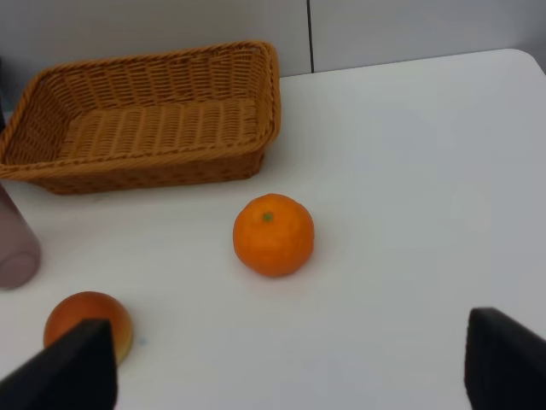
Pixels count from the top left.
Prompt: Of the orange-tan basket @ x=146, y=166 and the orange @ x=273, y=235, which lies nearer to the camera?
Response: orange

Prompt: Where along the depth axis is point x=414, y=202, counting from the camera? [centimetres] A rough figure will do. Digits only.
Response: 49

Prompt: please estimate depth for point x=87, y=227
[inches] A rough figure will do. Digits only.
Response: 21

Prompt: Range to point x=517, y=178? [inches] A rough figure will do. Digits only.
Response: 20

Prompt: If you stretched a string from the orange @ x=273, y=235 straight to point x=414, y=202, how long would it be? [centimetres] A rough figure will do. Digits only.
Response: 15

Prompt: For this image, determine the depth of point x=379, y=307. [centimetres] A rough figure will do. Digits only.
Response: 42

